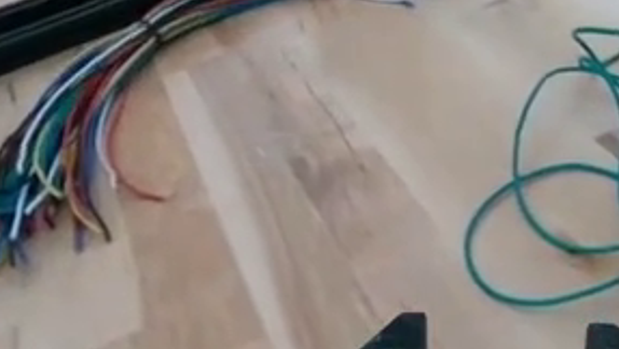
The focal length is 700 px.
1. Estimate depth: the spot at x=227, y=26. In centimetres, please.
About 52.8 centimetres
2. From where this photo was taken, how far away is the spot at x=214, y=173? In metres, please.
About 0.394 metres
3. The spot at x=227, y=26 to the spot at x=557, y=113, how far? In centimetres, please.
About 26.6 centimetres
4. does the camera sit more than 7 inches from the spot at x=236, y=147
Yes
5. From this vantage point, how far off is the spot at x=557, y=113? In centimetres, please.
About 34.9 centimetres
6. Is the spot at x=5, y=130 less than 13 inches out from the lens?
No
